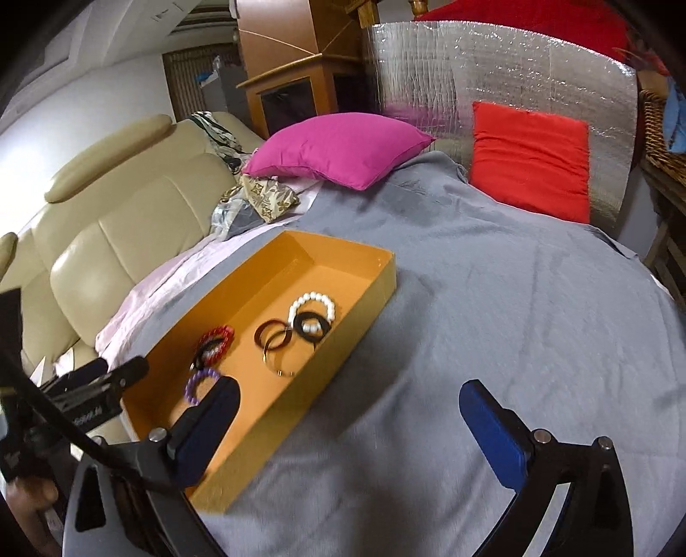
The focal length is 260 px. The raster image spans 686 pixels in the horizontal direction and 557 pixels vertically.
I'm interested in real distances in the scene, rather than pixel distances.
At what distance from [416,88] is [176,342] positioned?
1.025 meters

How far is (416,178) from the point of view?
1.780ft

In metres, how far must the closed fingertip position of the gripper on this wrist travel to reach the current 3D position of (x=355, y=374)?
0.158

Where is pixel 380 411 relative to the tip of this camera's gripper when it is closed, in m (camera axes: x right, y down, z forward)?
(0.032, 0.072, 0.115)

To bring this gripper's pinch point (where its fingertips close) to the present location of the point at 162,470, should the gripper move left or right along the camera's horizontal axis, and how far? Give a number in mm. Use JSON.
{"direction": "left", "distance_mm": 51}

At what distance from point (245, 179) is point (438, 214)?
51.9 centimetres

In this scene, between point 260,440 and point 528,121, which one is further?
point 528,121

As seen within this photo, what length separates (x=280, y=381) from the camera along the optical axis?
28.3cm

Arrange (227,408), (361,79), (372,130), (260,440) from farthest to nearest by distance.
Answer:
(361,79) > (372,130) > (260,440) > (227,408)

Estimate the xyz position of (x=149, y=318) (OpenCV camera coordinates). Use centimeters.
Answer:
(-39.0, 3.2, 41.5)

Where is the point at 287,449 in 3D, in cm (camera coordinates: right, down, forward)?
(-5.8, 14.5, 22.7)

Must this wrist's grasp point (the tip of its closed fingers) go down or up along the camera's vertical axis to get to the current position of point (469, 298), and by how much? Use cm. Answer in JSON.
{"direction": "up", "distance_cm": 4.2}

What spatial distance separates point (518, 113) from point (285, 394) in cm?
94.5

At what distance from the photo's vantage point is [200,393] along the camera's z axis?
281 mm

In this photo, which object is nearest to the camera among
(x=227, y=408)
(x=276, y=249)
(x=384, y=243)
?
(x=227, y=408)

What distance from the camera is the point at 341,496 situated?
0.620 ft

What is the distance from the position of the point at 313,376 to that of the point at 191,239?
59.5 centimetres

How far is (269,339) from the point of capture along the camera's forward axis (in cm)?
32.2

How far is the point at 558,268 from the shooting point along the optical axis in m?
0.344

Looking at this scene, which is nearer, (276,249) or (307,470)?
(307,470)

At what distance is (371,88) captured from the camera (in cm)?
75.4

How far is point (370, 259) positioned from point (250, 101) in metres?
0.999

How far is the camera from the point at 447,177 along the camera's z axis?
563 millimetres

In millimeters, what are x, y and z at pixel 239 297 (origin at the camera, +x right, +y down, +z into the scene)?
(-163, -6, 378)

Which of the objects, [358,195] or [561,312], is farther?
[358,195]

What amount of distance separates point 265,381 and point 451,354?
0.213m

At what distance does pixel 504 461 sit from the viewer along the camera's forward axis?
0.064 meters
